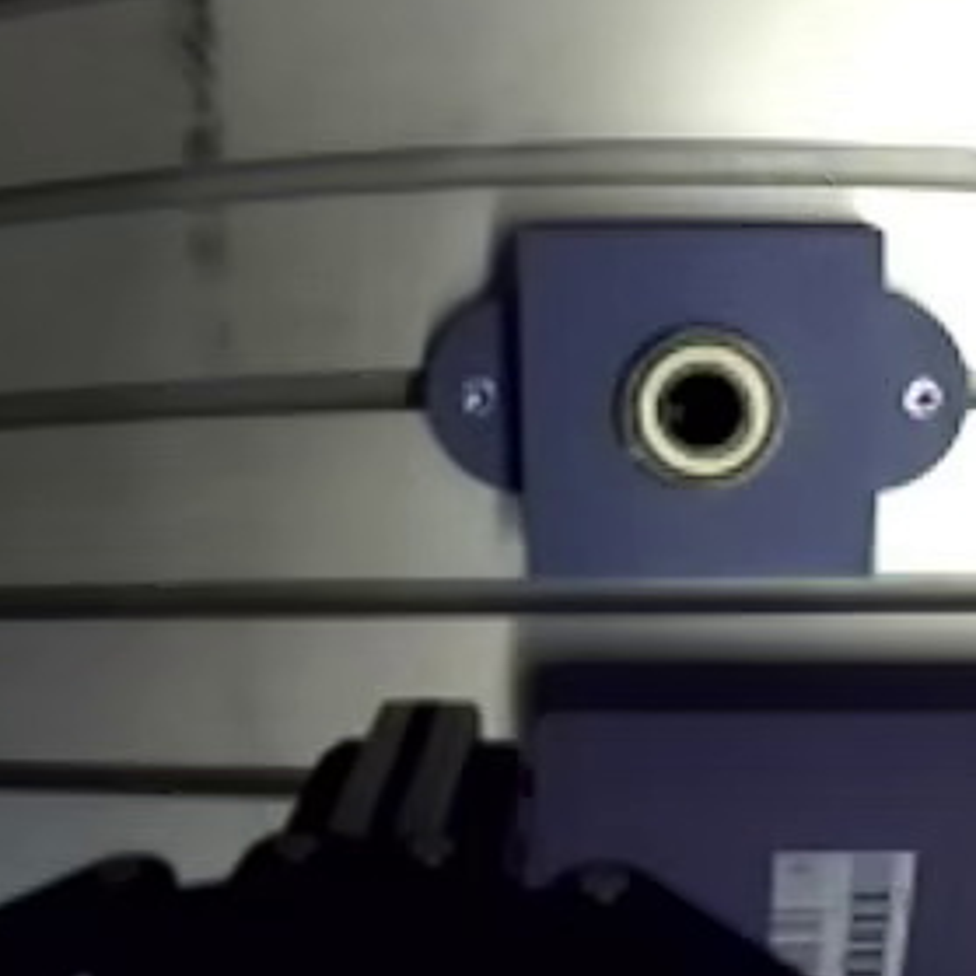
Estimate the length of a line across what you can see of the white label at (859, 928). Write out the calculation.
Physical span ≈ 3.6 cm
Opposite edges: (771, 923), (908, 932)
Span in the image = sqrt((908 - 771)^2 + (932 - 923)^2) = 137 px
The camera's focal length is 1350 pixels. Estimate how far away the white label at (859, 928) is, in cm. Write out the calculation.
Depth = focal length * physical span / span in the image = 1350 * 3.6 / 137 = 35.5 cm
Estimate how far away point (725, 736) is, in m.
0.323
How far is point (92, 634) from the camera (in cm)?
31.7
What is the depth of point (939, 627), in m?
0.319
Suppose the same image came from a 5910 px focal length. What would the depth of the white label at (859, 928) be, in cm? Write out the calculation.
Depth = focal length * physical span / span in the image = 5910 * 3.6 / 137 = 155.3 cm
